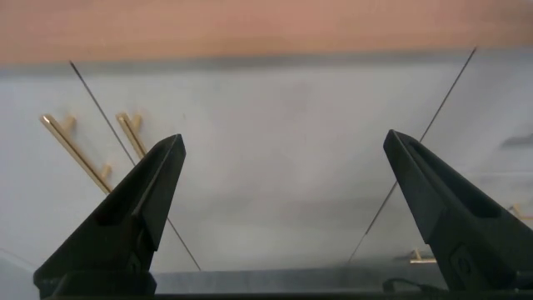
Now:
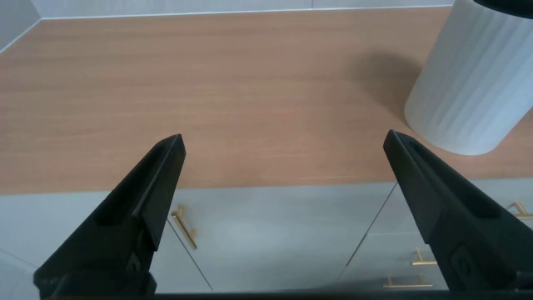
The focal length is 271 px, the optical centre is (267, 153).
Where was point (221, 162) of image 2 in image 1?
[193, 14]
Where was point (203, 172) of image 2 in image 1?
[161, 23]
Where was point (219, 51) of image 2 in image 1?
out of view
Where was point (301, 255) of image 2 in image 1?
[311, 221]
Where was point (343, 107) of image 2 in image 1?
out of view
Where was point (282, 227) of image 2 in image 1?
[288, 161]
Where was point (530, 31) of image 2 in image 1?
out of view
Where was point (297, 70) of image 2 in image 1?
out of view
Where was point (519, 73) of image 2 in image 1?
out of view
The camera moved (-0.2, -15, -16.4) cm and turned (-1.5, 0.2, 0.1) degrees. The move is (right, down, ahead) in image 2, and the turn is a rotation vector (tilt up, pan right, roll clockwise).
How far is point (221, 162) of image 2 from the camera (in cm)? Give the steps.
Same point in image 1: (193, 14)
Lens distortion: small
Without the rotation = (193, 14) rotated by (1.5, -0.2, -0.1) degrees = (191, 5)
Shift in y = 5 - 162 = -157 px
Pixels from centre = 5 - 153 = -148 px
Depth = (focal length × move down - pixels from centre × move ahead) / shift = (271 × (-15) - (-148) × (-16.4)) / (-157) = (-4065 - 2427.2) / (-157) = -6492.2 / (-157) = 41.4 cm
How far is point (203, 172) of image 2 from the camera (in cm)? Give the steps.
Same point in image 1: (161, 23)
Lens distortion: small
Without the rotation = (161, 23) rotated by (1.5, -0.2, -0.1) degrees = (158, 14)
Shift in y = 14 - 172 = -158 px
Pixels from centre = 14 - 153 = -139 px
Depth = (focal length × move down - pixels from centre × move ahead) / shift = (271 × (-15) - (-139) × (-16.4)) / (-158) = (-4065 - 2279.6) / (-158) = -6344.6 / (-158) = 40.2 cm
